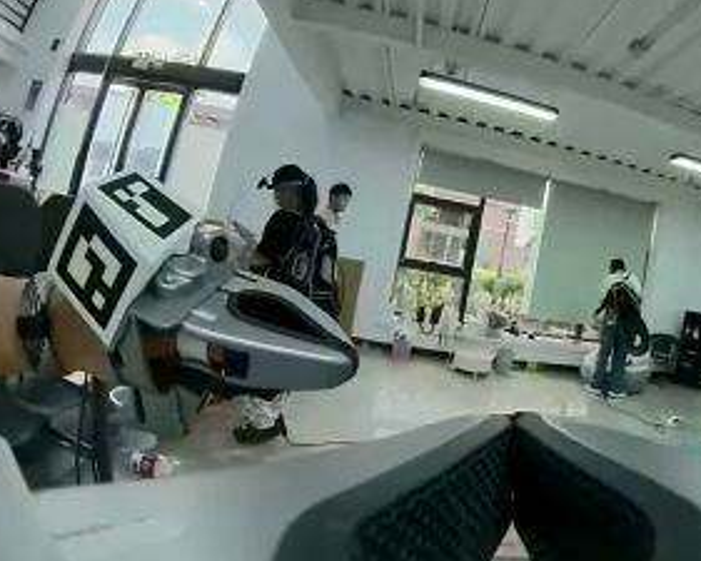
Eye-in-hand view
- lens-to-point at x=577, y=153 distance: 4.01m
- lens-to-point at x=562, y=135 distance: 3.68m
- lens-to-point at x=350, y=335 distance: 4.72m
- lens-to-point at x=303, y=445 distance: 2.31m
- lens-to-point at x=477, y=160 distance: 4.53m
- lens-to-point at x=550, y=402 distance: 3.21m
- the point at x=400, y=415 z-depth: 2.86m
